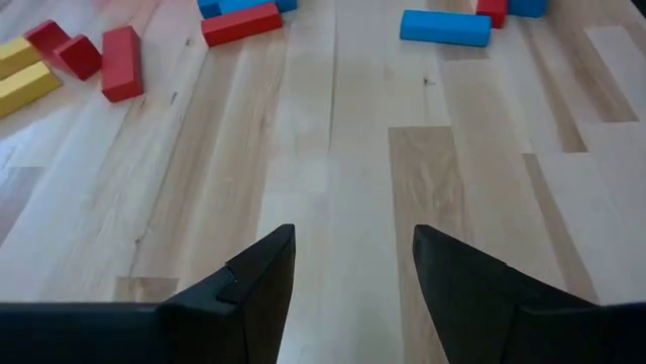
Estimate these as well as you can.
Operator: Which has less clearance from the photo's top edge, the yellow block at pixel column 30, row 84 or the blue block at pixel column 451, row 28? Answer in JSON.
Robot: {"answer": "the blue block"}
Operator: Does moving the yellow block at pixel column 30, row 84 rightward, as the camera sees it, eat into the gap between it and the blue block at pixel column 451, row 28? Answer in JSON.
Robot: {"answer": "yes"}
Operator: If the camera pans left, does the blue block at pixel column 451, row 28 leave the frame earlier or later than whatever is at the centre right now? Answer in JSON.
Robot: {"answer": "earlier"}
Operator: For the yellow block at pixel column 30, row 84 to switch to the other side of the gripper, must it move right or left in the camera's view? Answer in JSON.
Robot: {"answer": "right"}
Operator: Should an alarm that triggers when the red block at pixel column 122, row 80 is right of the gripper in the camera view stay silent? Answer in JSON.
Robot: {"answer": "yes"}
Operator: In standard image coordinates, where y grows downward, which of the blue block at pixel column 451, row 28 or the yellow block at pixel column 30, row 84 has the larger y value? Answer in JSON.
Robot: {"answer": "the yellow block"}
